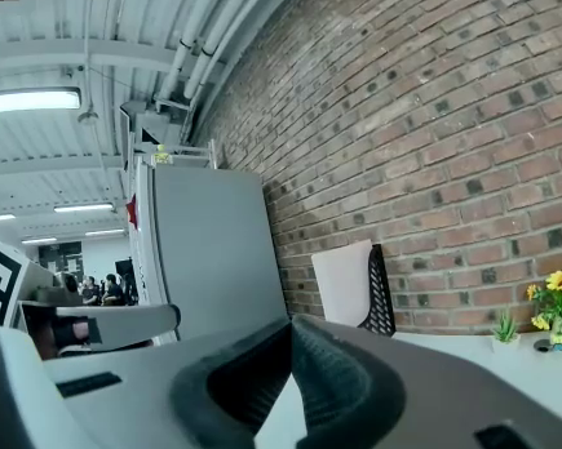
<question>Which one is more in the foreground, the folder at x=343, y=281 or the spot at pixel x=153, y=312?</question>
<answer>the spot at pixel x=153, y=312</answer>
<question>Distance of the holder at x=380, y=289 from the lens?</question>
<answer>53.3 cm</answer>
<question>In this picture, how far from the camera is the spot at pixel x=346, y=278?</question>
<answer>48.7 cm</answer>
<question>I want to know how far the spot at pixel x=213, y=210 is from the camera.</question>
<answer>77.6 cm</answer>
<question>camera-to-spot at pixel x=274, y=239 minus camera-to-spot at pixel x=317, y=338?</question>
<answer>94.0 cm</answer>
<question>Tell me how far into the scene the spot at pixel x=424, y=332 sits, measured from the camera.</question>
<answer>47.3 cm</answer>
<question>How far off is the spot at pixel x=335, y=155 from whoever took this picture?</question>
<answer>68.8 cm</answer>
